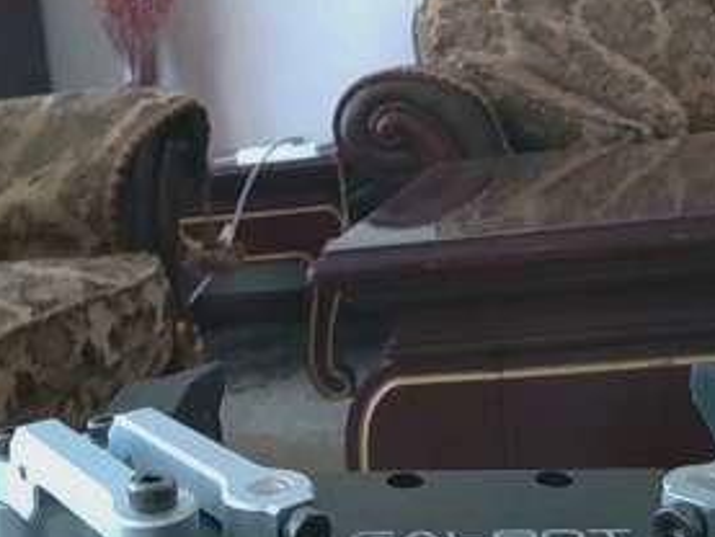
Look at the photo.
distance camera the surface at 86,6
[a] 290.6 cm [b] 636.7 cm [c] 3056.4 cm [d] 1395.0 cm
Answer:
a
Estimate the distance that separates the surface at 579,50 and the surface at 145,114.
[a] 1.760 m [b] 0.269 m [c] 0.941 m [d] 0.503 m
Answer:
c
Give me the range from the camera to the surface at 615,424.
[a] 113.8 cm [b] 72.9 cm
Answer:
b
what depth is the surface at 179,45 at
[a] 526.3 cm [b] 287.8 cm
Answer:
b
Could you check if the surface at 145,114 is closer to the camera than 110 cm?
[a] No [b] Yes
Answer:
a
